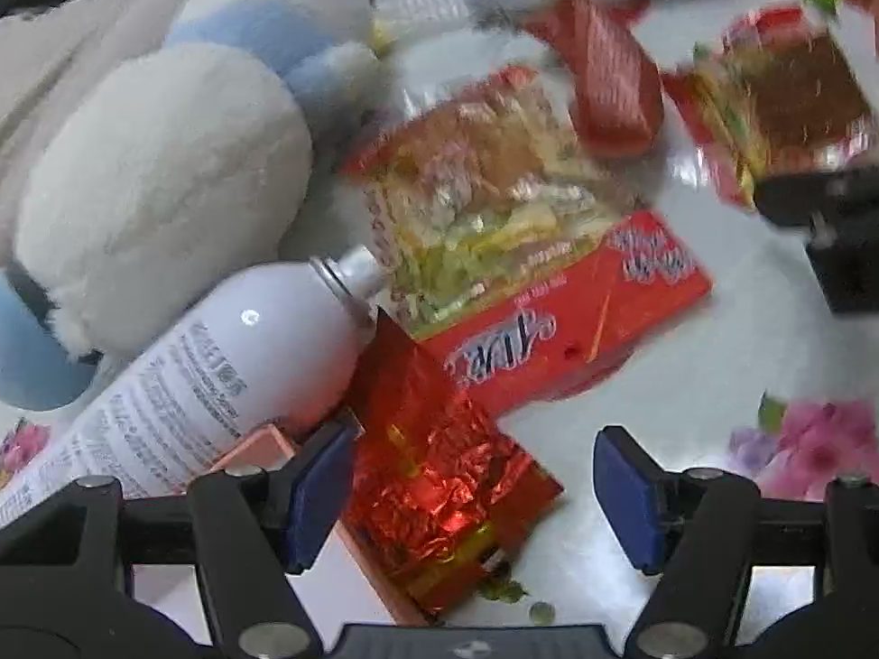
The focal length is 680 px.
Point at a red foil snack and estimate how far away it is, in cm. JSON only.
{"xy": [448, 496], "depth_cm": 18.5}
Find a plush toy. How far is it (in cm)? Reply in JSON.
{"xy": [172, 182], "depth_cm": 21.6}
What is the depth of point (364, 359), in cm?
24.0
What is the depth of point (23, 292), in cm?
21.9
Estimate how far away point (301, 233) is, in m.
0.30
